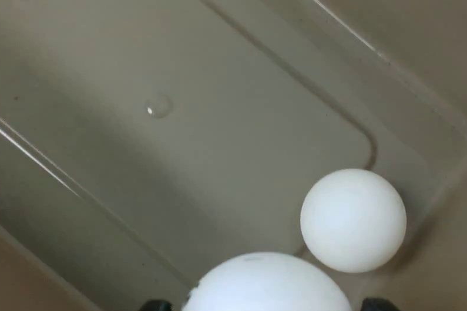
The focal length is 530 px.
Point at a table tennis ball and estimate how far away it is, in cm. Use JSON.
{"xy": [352, 209], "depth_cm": 18.8}
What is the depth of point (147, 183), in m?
0.221
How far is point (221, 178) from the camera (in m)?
0.224
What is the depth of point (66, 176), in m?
0.218
